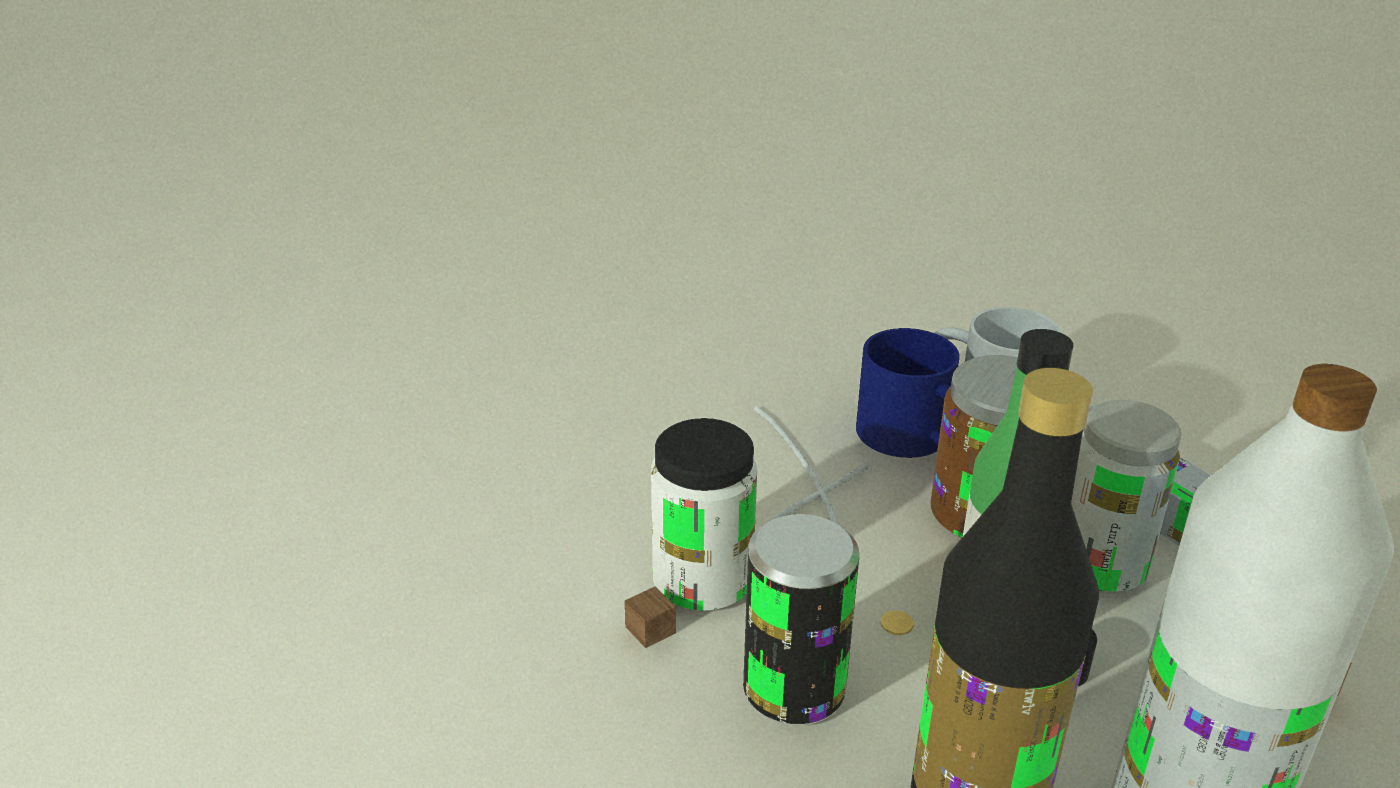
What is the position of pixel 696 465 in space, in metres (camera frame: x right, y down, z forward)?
(-0.002, 0.046, 0.808)

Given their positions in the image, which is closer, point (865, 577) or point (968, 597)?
point (968, 597)

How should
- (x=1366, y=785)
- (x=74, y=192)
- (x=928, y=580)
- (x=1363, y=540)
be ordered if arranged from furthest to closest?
(x=74, y=192) > (x=928, y=580) > (x=1366, y=785) > (x=1363, y=540)

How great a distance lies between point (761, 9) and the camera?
2.08 meters

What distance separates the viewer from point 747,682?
2.583 ft

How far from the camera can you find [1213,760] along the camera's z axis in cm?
61.9

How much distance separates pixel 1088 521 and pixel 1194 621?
0.870 ft

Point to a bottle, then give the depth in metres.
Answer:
(1014, 612), 0.588 metres

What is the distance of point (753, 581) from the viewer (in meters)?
0.74

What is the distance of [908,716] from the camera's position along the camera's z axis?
31.08 inches

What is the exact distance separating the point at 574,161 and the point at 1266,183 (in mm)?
834

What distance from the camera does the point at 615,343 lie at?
1.17 m

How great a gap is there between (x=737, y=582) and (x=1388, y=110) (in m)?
1.35

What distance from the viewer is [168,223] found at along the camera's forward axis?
4.527 feet

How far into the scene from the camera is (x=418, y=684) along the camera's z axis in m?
0.81

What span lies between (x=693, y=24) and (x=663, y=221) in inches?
28.96

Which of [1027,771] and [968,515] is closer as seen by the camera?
[1027,771]

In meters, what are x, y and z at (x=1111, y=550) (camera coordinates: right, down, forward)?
(0.284, 0.108, 0.861)
